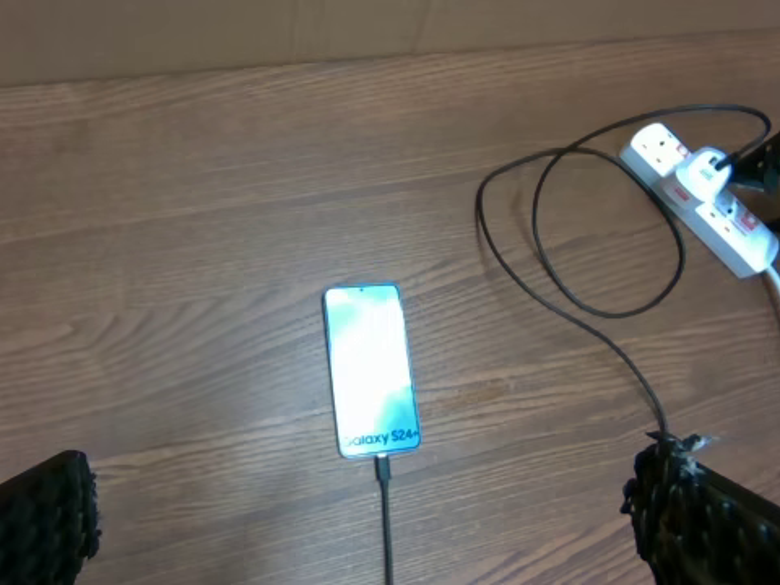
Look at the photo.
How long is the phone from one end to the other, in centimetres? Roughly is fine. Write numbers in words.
sixteen centimetres
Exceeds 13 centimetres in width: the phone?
no
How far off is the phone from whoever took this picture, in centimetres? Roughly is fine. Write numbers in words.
forty-nine centimetres
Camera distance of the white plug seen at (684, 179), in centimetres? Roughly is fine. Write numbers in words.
fifty-seven centimetres
